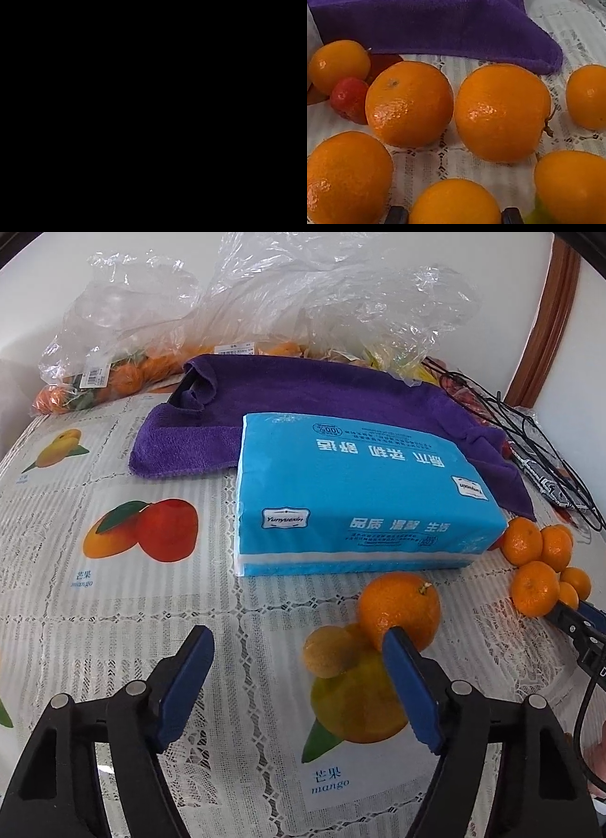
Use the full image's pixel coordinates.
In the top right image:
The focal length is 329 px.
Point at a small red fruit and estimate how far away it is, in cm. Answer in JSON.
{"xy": [350, 99], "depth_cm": 16.2}
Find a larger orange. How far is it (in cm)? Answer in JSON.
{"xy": [347, 181], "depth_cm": 11.2}
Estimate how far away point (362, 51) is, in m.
0.18
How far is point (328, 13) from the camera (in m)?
0.19
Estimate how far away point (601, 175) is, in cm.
11.4
